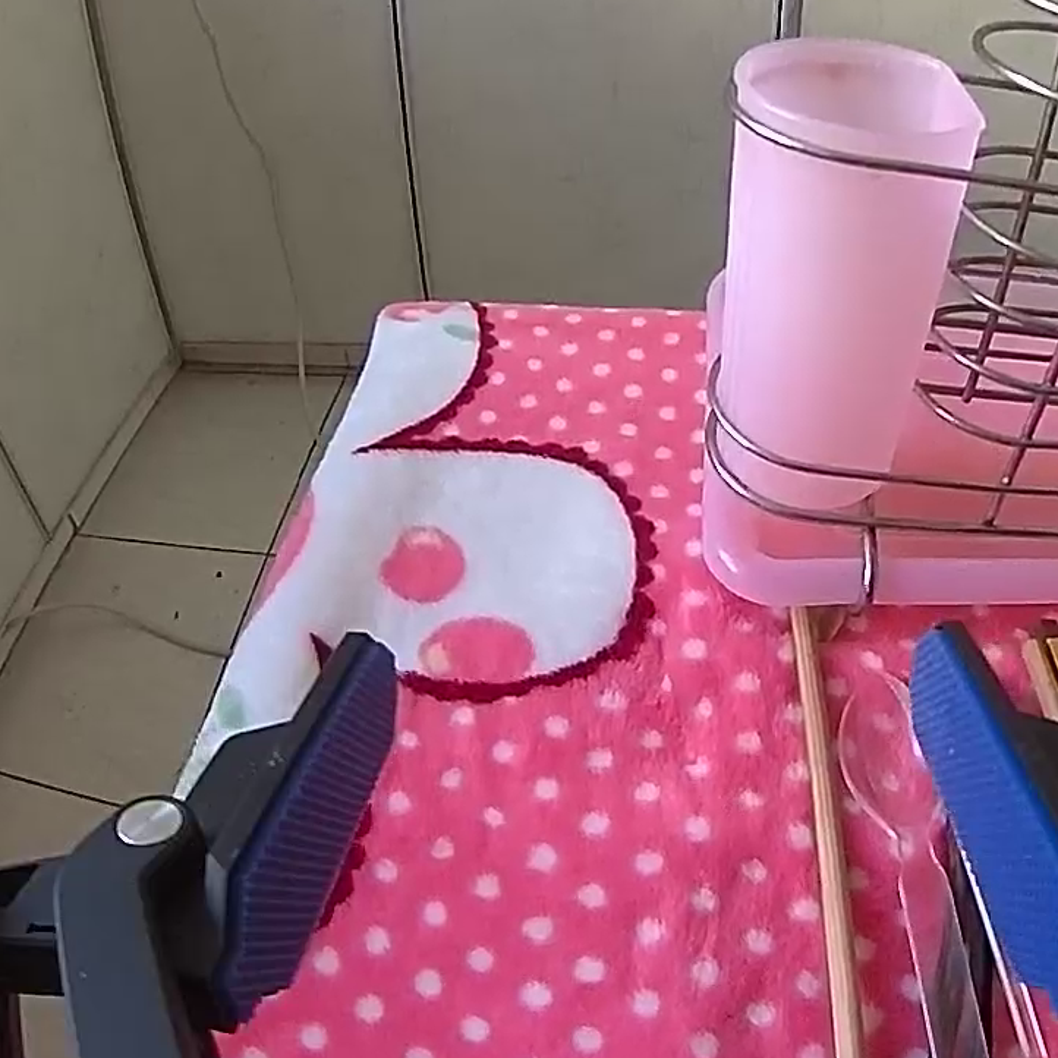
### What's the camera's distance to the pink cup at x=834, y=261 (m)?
0.208m

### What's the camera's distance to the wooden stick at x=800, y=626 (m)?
0.274m

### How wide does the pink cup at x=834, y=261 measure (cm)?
5.5cm

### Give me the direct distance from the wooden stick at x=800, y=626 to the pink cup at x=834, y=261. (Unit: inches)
4.8in

